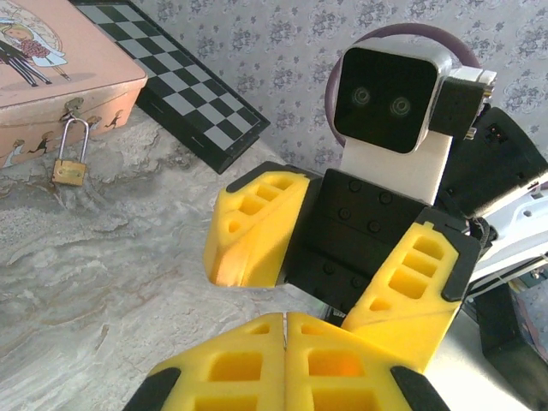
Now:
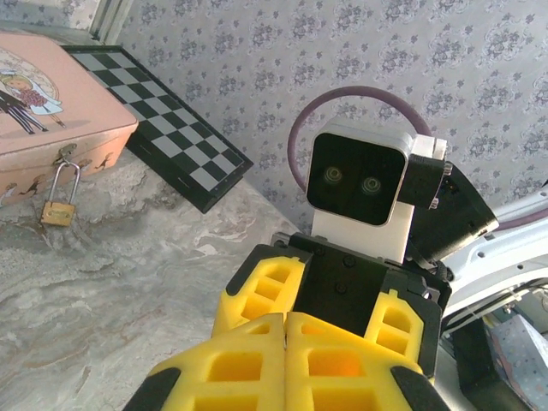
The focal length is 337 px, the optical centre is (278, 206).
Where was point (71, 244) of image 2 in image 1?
[84, 204]
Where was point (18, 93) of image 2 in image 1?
[18, 43]
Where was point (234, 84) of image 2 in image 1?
[248, 37]
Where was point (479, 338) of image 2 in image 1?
[505, 303]
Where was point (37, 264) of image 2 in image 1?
[50, 223]
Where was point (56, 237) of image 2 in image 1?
[69, 197]
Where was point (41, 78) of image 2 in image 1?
[42, 28]
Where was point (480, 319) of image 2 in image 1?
[507, 284]
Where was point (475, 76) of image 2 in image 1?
[518, 17]
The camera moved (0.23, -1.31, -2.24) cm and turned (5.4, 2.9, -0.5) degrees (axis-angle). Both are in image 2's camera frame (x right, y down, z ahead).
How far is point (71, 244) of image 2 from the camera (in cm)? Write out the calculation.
Same point in image 1: (84, 204)
Lens distortion: small
Without the rotation = (84, 204) rotated by (-5.4, -2.9, 0.5) degrees = (60, 234)
Disparity in x = 60 − 71 = -11 px
Pixels from centre = 60 − 278 = -218 px
Depth = (focal length × move right − pixels from centre × move ahead) / disparity = (337 × 0.23 − (-218) × (-2.24)) / (-11) = (77.51 − 488.32) / (-11) = -410.81 / (-11) = 37.3 cm
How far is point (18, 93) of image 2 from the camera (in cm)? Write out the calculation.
Same point in image 1: (18, 43)
Lens distortion: small
Without the rotation = (18, 43) rotated by (-5.4, -2.9, 0.5) degrees = (3, 73)
Disparity in y = 73 − 93 = -20 px
Pixels from centre = 73 − 206 = -133 px
Depth = (focal length × move down − pixels from centre × move ahead) / disparity = (337 × (-1.31) − (-133) × (-2.24)) / (-20) = (-441.47 − 297.92) / (-20) = -739.39 / (-20) = 37.0 cm
